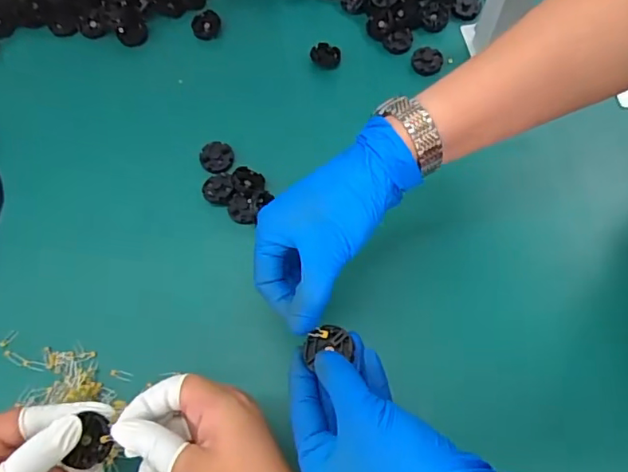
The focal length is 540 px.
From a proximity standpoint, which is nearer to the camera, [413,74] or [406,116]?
[406,116]

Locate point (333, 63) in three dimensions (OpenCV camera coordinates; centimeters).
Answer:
(2.0, -18.1, 56.7)

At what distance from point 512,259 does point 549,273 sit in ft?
0.120

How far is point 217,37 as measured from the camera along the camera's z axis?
585 mm

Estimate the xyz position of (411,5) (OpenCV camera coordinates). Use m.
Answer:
(0.104, -0.245, 0.575)

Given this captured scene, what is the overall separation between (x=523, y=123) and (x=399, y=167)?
9.0cm

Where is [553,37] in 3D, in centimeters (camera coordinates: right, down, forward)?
(14.0, -11.6, 31.6)

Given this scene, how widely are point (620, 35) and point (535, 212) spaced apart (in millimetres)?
229

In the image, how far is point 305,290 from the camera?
0.333 meters

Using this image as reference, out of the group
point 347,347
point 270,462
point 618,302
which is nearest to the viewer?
point 270,462

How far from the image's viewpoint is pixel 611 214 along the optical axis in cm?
51.7

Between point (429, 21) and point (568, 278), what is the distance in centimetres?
30.3

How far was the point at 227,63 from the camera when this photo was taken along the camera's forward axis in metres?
0.585

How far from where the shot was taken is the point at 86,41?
1.935 ft

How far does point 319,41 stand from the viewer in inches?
22.54

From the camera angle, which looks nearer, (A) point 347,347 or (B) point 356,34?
(A) point 347,347

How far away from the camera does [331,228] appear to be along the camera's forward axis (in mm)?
330

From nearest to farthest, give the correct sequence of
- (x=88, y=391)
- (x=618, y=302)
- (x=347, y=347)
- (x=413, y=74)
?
(x=347, y=347)
(x=88, y=391)
(x=618, y=302)
(x=413, y=74)

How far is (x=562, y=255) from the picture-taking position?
1.673ft

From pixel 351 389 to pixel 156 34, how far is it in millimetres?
463

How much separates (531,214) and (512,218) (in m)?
0.021

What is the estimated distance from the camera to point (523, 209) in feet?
1.718

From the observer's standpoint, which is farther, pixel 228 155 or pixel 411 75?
pixel 411 75
